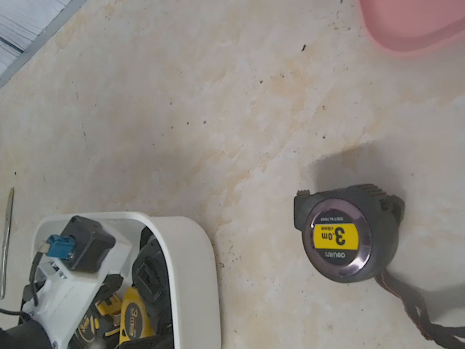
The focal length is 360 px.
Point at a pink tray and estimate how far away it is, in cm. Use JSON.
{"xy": [420, 13], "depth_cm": 23.3}
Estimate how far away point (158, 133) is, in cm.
38.4
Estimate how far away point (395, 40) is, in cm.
24.2
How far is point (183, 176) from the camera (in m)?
0.363
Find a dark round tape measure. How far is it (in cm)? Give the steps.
Pixel: (345, 221)
Opposite edges: (302, 239), (398, 229)
Apparent span = sqrt((398 - 302)^2 + (239 - 229)^2) = 97 px
Actual span ≈ 6.3 cm
Distance = focal length * actual span / apparent span = 360 * 6.3 / 97 = 23.4 cm
